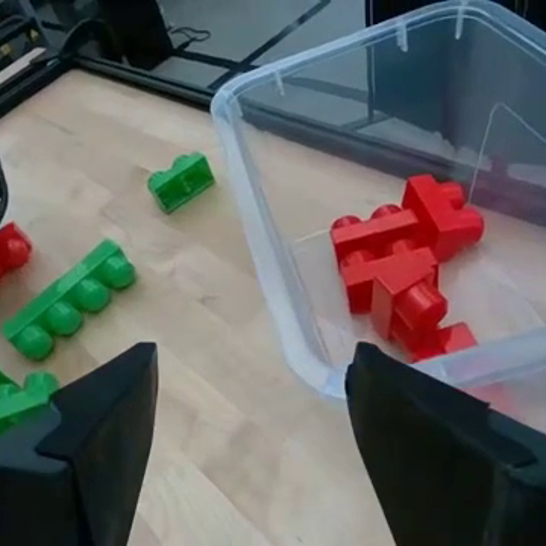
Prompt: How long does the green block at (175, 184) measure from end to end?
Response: About 2.5 inches

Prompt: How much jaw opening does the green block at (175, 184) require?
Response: About 1.5 inches

